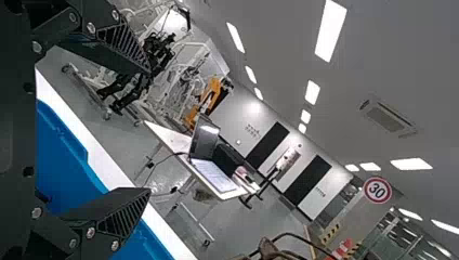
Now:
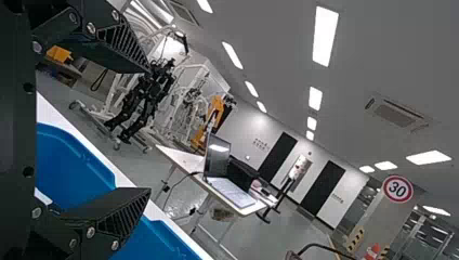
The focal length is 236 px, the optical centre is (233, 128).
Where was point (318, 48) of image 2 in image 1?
[322, 42]
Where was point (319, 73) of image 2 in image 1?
[320, 68]
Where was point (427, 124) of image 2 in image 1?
[414, 131]
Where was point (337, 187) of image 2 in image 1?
[321, 182]
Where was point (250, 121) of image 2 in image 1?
[245, 107]
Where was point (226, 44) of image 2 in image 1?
[231, 26]
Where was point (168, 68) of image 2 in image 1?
[167, 43]
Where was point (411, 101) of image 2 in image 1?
[404, 107]
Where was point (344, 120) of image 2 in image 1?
[337, 118]
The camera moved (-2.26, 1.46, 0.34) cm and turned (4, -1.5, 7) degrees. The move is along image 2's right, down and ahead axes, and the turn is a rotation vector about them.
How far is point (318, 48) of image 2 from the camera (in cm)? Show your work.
Same point in image 1: (322, 42)
Lens distortion: small
Corrected for the turn = (322, 42) rotated by (-4, 1.5, -7) degrees = (317, 49)
Shift in x = 317 - 318 = -1 px, too small to triangulate
Depth ≈ 331.3 cm
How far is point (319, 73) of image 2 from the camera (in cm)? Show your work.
Same point in image 1: (320, 68)
Lens distortion: small
Corrected for the turn = (320, 68) rotated by (-4, 1.5, -7) degrees = (319, 74)
Shift in y = 74 - 73 = 1 px, too small to triangulate
Depth ≈ 413.1 cm
